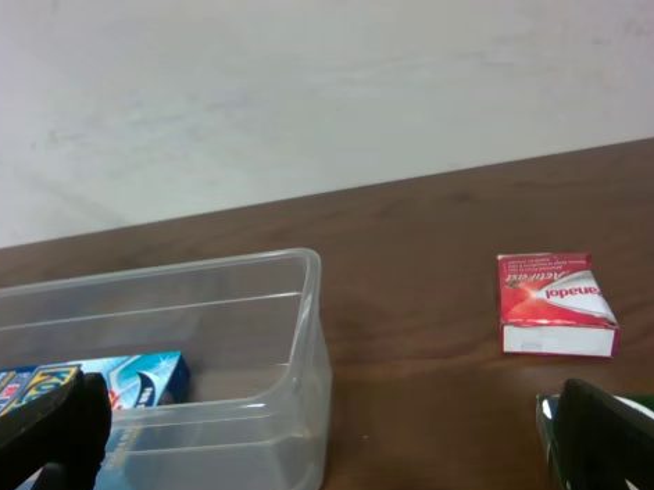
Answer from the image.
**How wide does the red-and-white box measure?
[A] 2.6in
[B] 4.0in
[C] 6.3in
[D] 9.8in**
A

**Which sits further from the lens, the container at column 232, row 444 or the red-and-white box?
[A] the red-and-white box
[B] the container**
A

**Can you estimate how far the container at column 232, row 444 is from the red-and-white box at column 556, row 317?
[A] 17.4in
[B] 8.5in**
B

